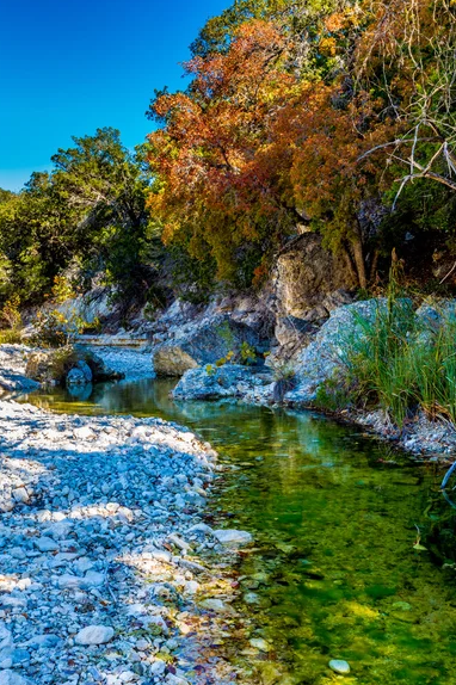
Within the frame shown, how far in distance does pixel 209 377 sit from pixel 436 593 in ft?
31.1

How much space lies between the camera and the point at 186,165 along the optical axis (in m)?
16.0

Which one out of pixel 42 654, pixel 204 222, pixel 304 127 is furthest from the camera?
pixel 204 222

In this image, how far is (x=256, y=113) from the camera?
16.5m

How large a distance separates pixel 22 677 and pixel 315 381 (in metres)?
8.57

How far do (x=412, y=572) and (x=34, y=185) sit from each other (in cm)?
3526

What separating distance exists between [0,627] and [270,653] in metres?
1.26

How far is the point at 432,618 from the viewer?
9.29 ft

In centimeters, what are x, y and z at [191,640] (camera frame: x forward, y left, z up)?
(265, 18, -145)

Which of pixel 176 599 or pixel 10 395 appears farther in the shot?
pixel 10 395

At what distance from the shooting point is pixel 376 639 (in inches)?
105

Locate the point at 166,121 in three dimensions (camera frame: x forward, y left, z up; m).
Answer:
(20.41, 2.31, 8.34)

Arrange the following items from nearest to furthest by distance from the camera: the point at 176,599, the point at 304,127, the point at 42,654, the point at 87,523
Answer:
the point at 42,654 < the point at 176,599 < the point at 87,523 < the point at 304,127

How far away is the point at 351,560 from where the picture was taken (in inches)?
139

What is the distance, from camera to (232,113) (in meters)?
16.2

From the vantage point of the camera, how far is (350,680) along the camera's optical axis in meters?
2.38

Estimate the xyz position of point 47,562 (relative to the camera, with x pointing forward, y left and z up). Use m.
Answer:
(3.27, 1.09, -1.32)

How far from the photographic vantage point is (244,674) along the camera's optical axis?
241 cm

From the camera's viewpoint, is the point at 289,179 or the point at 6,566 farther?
the point at 289,179

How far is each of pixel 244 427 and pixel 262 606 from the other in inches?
209

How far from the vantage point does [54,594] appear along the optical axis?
2898 millimetres

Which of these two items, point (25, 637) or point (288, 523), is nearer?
point (25, 637)

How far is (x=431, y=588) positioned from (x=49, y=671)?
2107 mm
